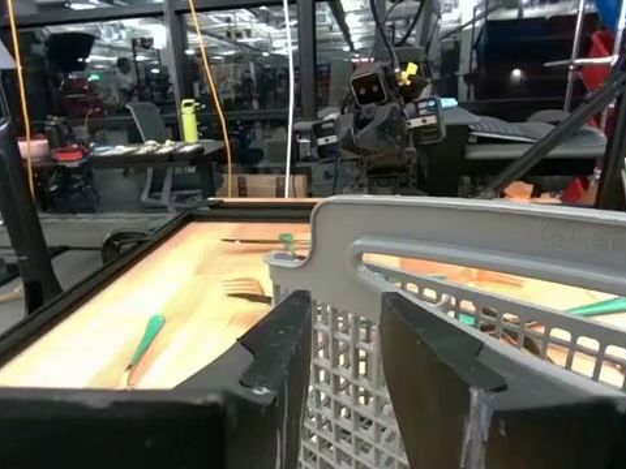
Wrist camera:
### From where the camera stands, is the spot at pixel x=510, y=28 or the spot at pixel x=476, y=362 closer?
the spot at pixel x=476, y=362

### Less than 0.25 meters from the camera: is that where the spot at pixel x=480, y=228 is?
yes

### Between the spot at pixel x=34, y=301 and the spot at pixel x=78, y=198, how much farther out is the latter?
about 1.77 meters

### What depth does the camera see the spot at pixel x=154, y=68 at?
about 3.44 meters

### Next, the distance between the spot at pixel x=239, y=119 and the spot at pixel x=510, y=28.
about 2.09 meters

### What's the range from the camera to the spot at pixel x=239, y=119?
about 3.39 meters

